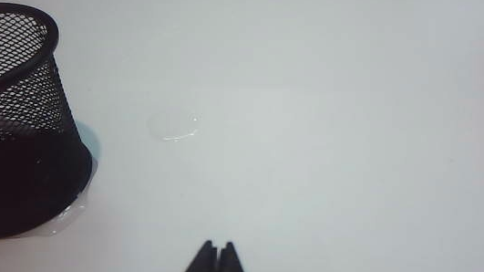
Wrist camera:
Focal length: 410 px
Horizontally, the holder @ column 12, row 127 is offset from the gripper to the left.
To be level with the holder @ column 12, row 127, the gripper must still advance 10 cm.
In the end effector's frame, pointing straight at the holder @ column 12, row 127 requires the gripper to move down.
